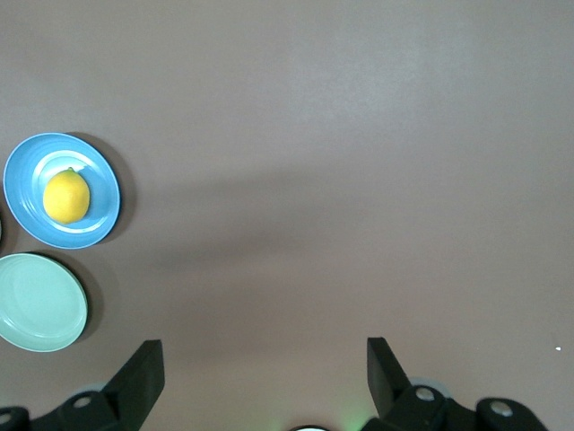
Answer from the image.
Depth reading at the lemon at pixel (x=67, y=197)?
Roughly 21.4 in from the viewpoint.

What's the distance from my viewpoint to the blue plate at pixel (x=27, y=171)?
Around 23.0 in.

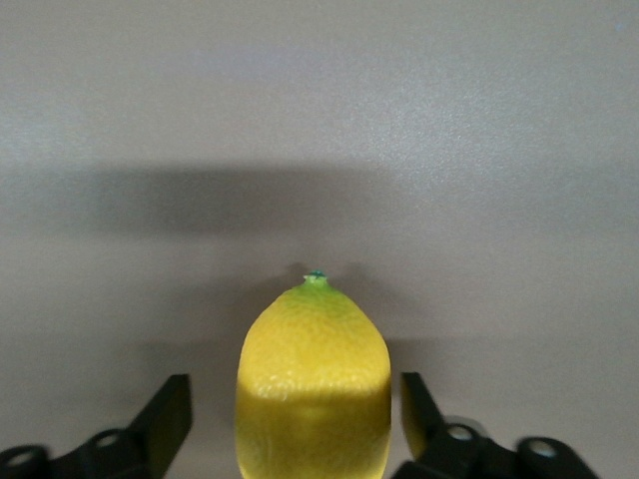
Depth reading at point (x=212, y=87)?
Roughly 6.2 in from the viewpoint.

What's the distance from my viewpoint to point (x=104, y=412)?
Around 7.2 in.

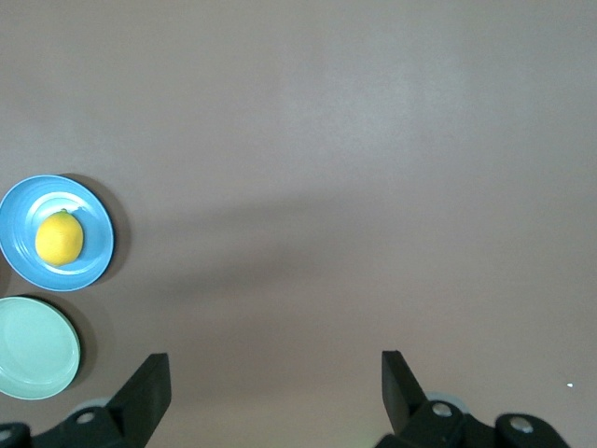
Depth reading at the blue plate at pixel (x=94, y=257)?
Roughly 24.2 in from the viewpoint.

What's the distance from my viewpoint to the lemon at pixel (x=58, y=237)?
Around 22.0 in.

